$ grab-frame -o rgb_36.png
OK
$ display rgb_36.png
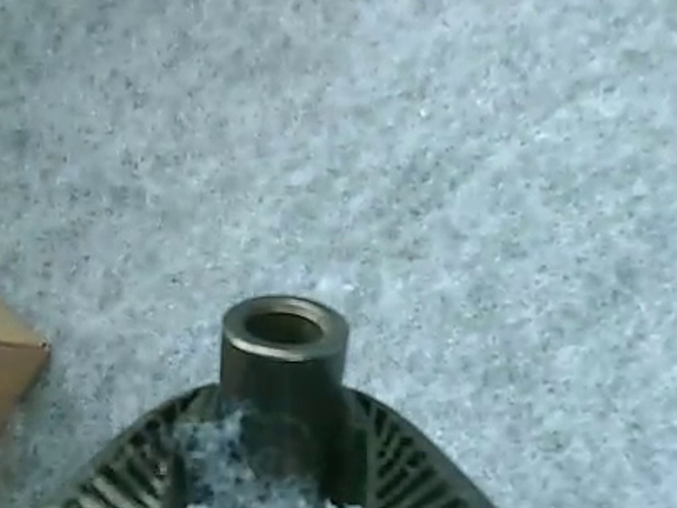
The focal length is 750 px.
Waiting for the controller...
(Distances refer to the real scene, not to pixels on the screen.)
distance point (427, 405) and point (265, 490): roughly 6.6 centimetres
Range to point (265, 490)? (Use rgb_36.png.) roughly 10.7 centimetres
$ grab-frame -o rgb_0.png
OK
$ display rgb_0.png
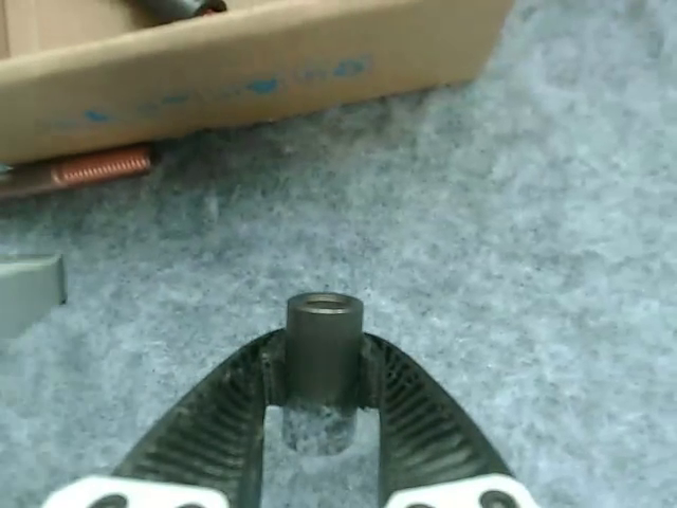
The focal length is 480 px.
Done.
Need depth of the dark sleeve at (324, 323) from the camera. roughly 10.7 centimetres
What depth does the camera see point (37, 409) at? roughly 15.2 centimetres
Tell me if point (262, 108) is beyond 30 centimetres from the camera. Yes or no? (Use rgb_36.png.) no
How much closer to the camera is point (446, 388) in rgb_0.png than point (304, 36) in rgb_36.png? 5.4 centimetres
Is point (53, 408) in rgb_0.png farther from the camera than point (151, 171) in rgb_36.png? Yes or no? no
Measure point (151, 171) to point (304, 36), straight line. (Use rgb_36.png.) roughly 5.4 centimetres
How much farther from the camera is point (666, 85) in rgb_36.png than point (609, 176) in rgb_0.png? 2.5 centimetres
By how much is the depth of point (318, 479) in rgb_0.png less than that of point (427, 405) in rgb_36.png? 2.6 centimetres
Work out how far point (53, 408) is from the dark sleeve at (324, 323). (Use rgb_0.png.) roughly 10.4 centimetres
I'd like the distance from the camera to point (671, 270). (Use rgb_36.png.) roughly 15.4 centimetres
